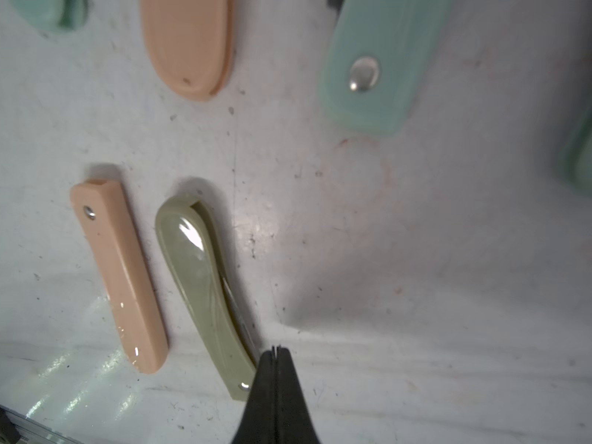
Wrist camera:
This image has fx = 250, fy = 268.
Out of the surface at (165,80) and the surface at (83,184), which one is the farther away? surface at (83,184)
How much greater is the camera distance to the surface at (397,358) than to the surface at (550,62) in meters? 0.044
closer one? the surface at (45,396) / the surface at (474,345) surface at (474,345)
Are the camera and the surface at (423,354) less than 0.2 metres apart? Reply YES or NO. YES
So how far is the surface at (397,358) from the surface at (423,354) in meters? 0.009
